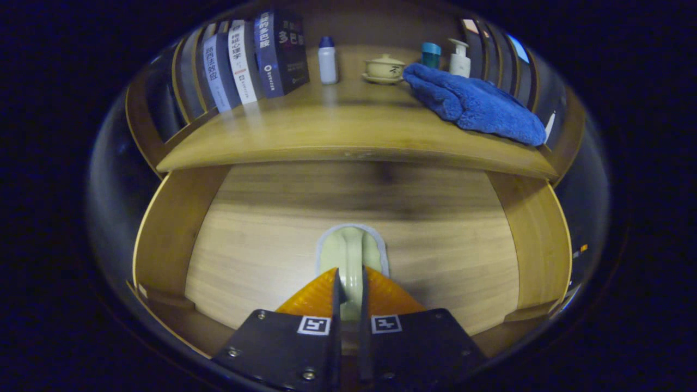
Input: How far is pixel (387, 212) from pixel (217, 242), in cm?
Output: Roughly 25.3 cm
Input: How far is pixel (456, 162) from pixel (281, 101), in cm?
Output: Roughly 25.7 cm
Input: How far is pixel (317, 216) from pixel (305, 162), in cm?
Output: Roughly 12.6 cm
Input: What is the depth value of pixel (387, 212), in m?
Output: Roughly 0.233 m
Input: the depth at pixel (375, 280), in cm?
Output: Roughly 11.9 cm
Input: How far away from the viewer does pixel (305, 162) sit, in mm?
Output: Roughly 297 mm
